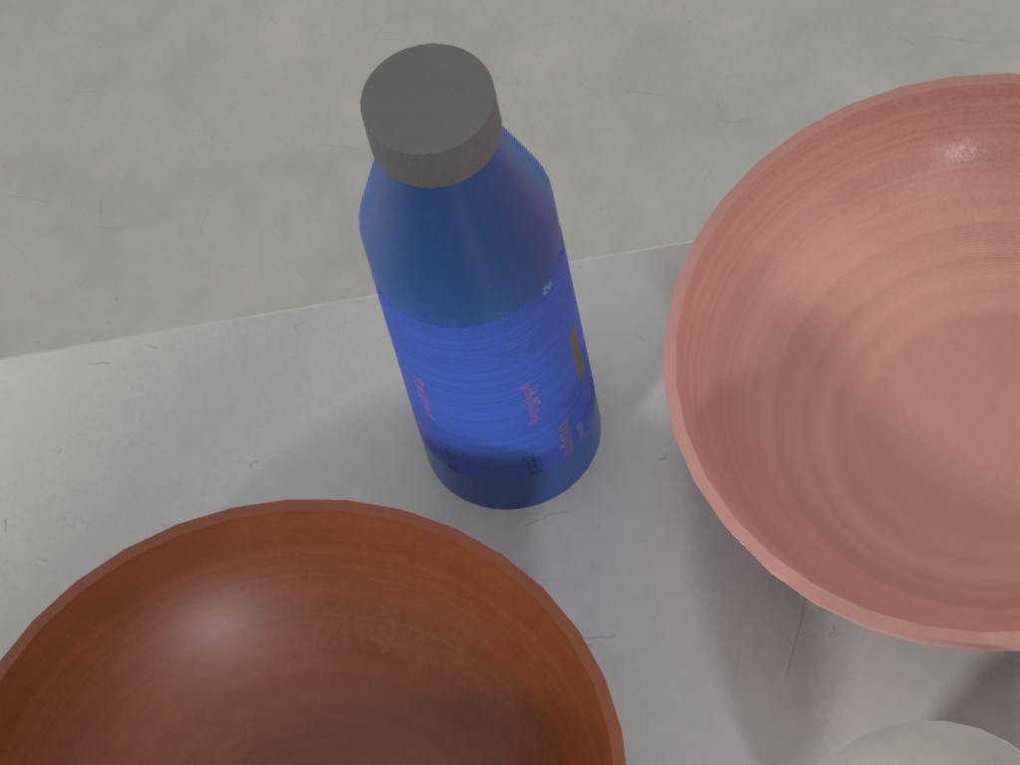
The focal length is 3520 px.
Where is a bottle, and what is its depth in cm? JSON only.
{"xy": [474, 284], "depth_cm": 80.1}
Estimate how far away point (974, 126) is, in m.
0.895
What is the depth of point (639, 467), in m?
0.890
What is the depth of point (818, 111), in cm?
183.8
